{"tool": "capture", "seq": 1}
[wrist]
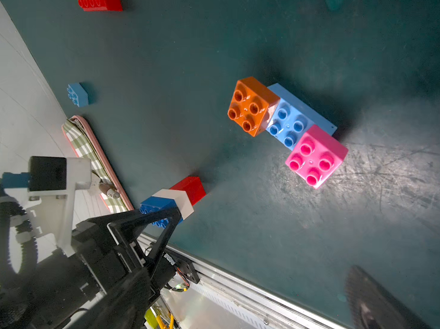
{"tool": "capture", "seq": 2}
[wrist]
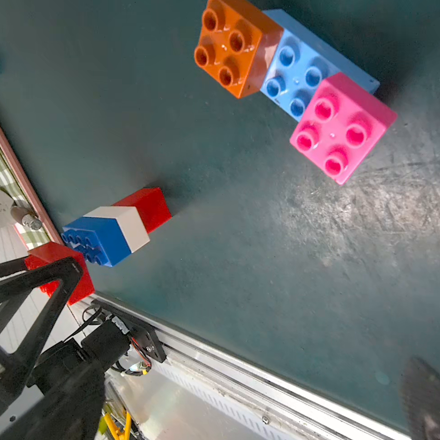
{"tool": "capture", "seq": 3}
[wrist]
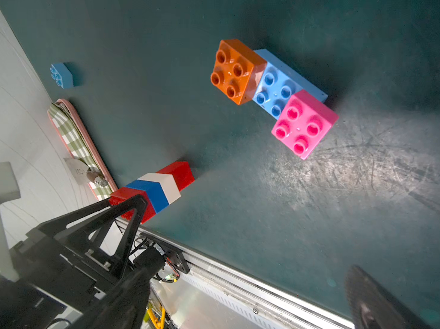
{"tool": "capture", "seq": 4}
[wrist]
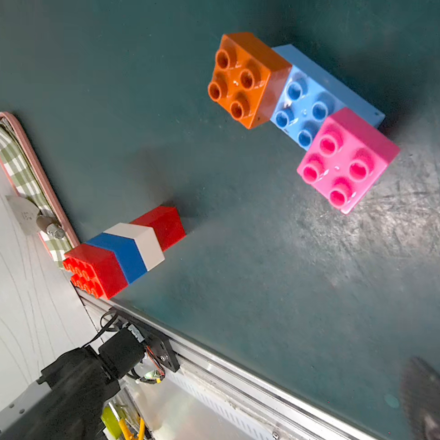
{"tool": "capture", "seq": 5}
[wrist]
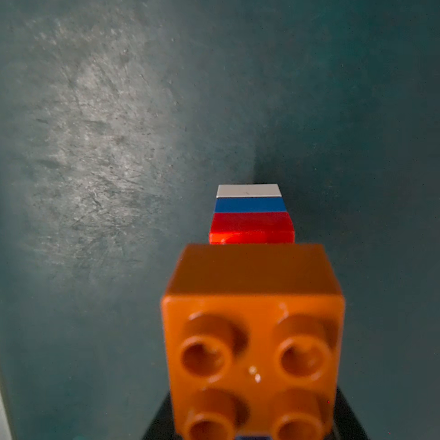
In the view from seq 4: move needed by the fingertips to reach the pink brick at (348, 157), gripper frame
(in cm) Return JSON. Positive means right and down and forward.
{"right_cm": 4.5, "down_cm": -4.6, "forward_cm": 6.7}
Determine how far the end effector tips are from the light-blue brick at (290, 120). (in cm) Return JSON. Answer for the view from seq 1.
{"answer_cm": 12.1}
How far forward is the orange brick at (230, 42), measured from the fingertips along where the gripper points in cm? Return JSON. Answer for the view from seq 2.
{"answer_cm": 9.1}
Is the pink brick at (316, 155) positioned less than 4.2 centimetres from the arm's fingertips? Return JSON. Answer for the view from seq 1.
{"answer": false}
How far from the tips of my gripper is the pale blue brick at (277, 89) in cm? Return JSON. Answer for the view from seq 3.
{"answer_cm": 12.7}
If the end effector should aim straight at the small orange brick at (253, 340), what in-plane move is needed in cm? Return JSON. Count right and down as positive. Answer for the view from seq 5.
{"right_cm": 0.2, "down_cm": -4.0}
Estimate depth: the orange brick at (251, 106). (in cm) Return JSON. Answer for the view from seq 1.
{"answer_cm": 15.8}
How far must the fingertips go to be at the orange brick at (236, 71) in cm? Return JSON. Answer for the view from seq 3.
{"answer_cm": 12.6}
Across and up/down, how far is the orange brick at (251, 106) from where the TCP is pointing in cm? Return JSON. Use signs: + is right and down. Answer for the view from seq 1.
{"right_cm": 0.7, "down_cm": -5.7}
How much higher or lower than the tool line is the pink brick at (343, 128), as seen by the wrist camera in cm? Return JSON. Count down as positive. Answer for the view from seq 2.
{"down_cm": -5.9}
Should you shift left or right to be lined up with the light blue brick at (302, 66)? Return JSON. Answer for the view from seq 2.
{"answer": "right"}
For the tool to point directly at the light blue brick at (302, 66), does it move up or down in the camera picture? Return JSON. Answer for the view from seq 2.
{"answer": "up"}
